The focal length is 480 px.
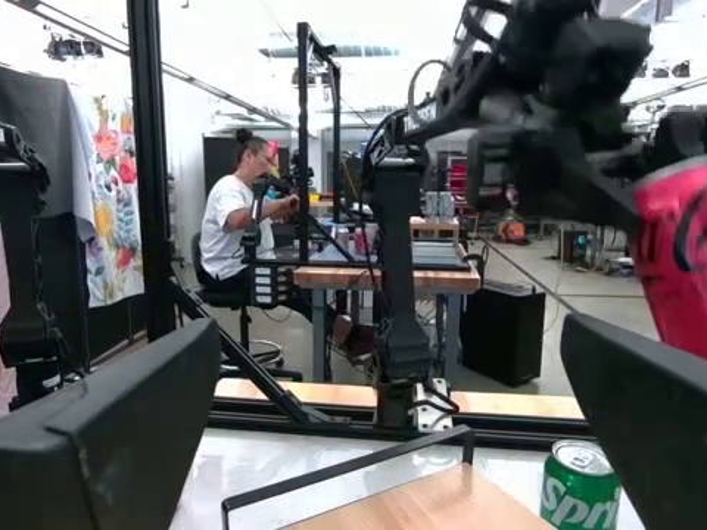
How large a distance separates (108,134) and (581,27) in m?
3.65

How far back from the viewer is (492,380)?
291.3cm

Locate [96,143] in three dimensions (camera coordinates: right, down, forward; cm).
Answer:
(-177.6, -83.9, 325.9)

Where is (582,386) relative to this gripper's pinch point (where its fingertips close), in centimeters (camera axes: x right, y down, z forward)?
(3.9, 0.7, -0.9)

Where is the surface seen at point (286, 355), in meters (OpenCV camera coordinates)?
(-0.427, 0.575, 3.039)

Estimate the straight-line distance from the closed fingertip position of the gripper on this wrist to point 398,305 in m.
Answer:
0.58

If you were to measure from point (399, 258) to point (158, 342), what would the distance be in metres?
0.61

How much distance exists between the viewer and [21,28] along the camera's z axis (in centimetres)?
294.9

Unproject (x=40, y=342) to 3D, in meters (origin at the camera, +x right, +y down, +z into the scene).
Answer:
(-0.483, 0.119, 0.726)

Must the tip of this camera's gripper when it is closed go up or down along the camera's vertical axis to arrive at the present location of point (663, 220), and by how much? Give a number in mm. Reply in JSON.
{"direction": "up", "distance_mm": 43}

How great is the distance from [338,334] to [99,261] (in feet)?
5.94

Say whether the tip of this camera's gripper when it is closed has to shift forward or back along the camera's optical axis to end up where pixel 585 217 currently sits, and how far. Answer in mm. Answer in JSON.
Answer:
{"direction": "forward", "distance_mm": 188}

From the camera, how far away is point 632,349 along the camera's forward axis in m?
0.09

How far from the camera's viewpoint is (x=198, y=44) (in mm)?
4239

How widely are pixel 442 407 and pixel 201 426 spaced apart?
70.1 centimetres

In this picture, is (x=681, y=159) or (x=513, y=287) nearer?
(x=681, y=159)

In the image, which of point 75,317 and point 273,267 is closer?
point 273,267

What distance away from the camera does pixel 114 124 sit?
3.40 meters

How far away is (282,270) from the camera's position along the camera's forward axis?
224.0 centimetres

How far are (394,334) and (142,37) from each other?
54.4cm

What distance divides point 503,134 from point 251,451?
56.9 cm

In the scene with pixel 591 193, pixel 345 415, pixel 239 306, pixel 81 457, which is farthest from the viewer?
pixel 239 306

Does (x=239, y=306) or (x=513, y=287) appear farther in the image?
(x=513, y=287)

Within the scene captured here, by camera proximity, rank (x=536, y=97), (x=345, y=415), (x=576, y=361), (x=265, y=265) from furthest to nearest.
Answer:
1. (x=265, y=265)
2. (x=345, y=415)
3. (x=536, y=97)
4. (x=576, y=361)

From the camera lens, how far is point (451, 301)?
7.090ft

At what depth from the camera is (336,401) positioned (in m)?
0.83

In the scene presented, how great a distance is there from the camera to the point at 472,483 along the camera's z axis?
1.215 ft
